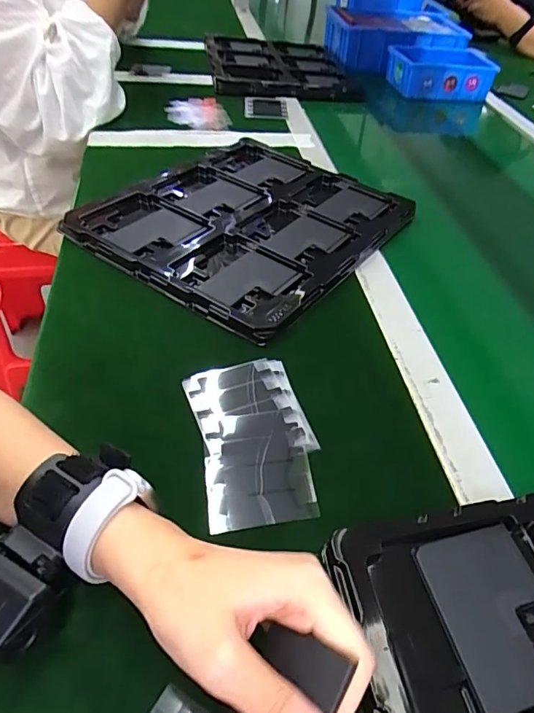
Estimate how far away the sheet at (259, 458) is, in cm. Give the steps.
Opposite edges: (242, 363), (272, 525)
Actual size ≈ 12.4 cm
Size in pixels = √((272 − 242)² + (525 − 363)²) = 165 px
Focal length ≈ 470 px
Depth = focal length × actual size ÷ size in pixels = 470 × 12.4 ÷ 165 = 35.3 cm
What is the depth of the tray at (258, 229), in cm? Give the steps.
Opposite edges: (59, 227), (414, 203)
Actual size ≈ 42.1 cm
Size in pixels = √((414 − 59)² + (227 − 203)²) = 356 px
Depth = focal length × actual size ÷ size in pixels = 470 × 42.1 ÷ 356 = 55.6 cm
